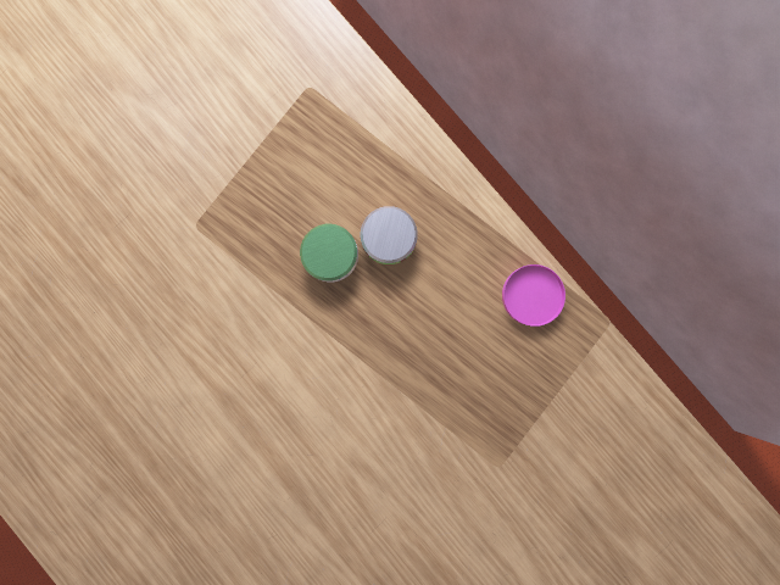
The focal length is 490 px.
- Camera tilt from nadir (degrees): 3°
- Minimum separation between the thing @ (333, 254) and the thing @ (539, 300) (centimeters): 23 cm
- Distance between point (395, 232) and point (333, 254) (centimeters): 10 cm
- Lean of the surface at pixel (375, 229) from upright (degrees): 90°
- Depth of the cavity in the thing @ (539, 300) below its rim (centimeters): 1 cm
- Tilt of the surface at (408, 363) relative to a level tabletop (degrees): 0°
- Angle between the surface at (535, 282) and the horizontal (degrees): 0°
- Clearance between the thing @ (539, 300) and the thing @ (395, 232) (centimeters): 15 cm
